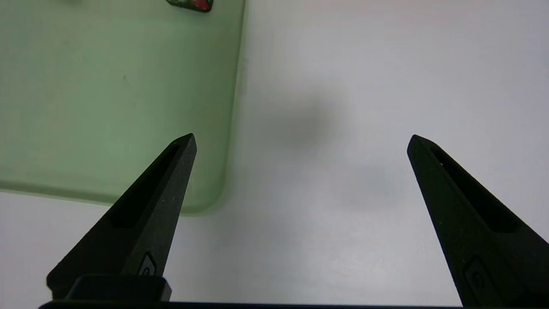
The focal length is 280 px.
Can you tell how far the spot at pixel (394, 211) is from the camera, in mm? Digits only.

242

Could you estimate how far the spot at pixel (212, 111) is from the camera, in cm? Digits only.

25.2

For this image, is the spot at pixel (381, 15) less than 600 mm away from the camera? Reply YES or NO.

YES

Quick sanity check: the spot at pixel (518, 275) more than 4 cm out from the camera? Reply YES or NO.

YES

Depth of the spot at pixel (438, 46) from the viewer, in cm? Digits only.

24.8

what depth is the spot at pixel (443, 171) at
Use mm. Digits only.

100

